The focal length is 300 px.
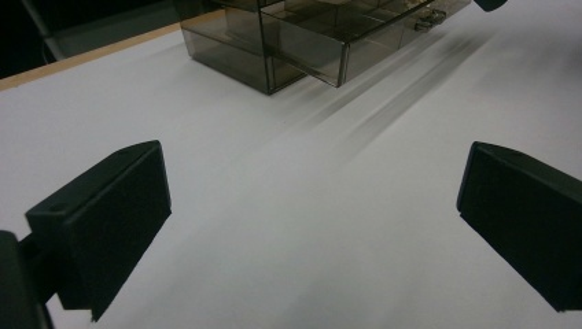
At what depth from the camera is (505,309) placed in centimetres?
12.5

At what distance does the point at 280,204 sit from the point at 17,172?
0.635 feet

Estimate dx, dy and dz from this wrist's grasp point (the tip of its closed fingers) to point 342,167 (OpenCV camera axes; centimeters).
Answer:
(2.3, 0.0, 8.2)

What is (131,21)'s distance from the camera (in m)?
1.40

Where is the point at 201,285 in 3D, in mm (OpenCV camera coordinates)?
(-43, 58, 141)

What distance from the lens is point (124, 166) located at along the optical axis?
0.07m

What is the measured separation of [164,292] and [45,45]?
156.3 centimetres

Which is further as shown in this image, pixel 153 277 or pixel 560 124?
pixel 560 124

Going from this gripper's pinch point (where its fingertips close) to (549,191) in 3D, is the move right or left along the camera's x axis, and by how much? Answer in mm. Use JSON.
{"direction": "right", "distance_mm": 45}

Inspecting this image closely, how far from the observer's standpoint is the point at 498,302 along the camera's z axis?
127 mm

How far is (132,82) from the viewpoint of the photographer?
301 mm

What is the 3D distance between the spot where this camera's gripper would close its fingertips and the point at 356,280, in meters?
0.06

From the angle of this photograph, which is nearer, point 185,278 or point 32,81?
point 185,278

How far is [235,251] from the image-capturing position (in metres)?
0.15

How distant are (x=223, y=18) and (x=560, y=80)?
0.29 m

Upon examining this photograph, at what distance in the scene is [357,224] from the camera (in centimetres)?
16.1

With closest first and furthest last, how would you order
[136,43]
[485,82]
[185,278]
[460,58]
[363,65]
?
[185,278] → [363,65] → [485,82] → [460,58] → [136,43]

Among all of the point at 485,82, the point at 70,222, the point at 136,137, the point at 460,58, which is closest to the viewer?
the point at 70,222

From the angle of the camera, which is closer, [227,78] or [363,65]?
[363,65]

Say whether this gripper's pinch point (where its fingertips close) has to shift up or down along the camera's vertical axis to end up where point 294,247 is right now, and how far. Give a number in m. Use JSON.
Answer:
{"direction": "down", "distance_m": 0.040}

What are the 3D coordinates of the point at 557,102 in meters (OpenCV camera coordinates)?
(0.208, -0.049, 0.230)

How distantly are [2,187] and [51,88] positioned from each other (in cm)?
14.7

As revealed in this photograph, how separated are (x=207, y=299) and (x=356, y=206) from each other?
9.1 cm

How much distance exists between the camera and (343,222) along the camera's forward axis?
6.38 inches

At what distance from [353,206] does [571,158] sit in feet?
0.47

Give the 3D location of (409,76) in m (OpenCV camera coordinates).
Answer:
(0.110, -0.082, 0.275)

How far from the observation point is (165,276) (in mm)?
146
